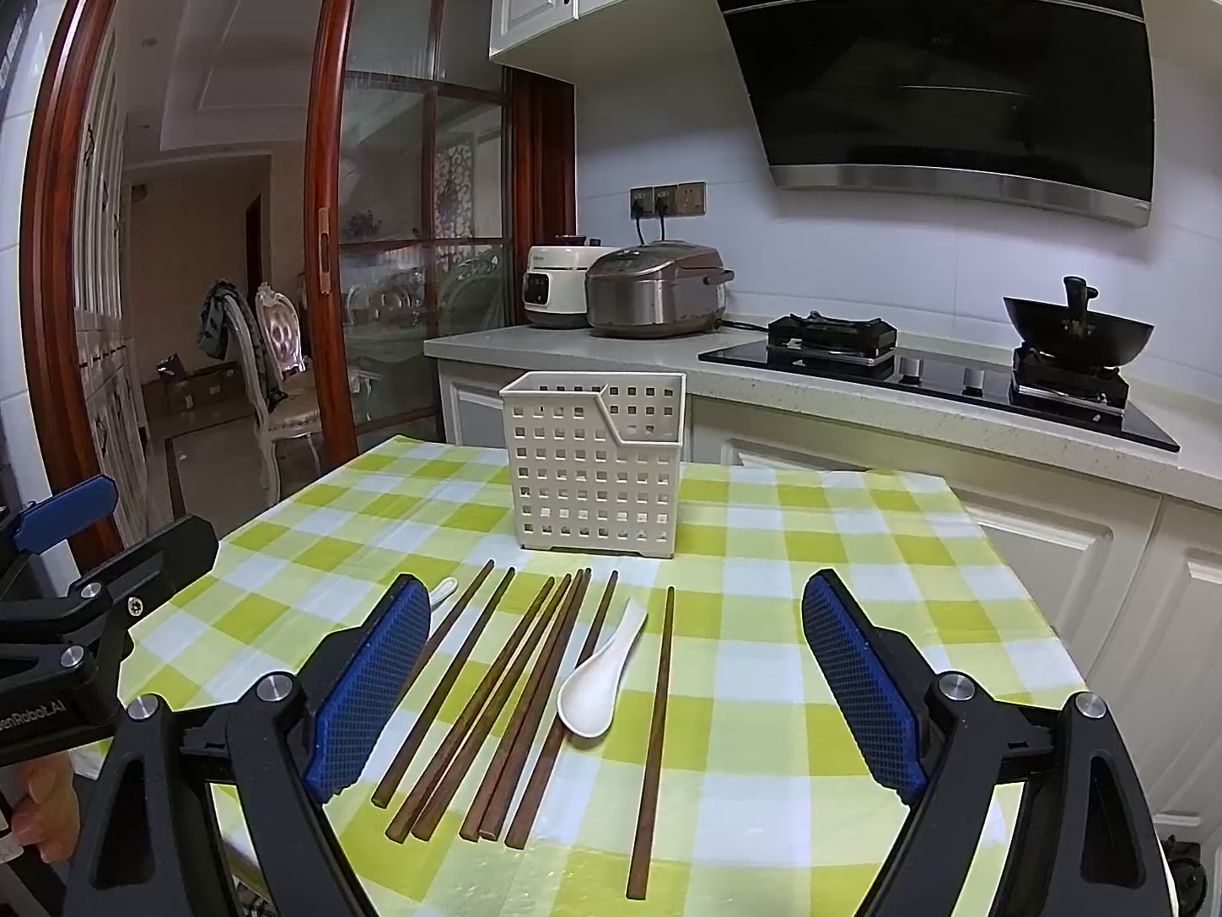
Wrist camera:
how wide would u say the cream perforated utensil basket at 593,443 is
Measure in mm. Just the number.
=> 141
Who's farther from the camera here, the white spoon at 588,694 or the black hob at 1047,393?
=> black hob
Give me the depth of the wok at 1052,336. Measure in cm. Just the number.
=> 58.7
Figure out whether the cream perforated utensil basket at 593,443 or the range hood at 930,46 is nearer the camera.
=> cream perforated utensil basket
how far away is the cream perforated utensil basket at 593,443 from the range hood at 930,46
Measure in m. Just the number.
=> 0.981
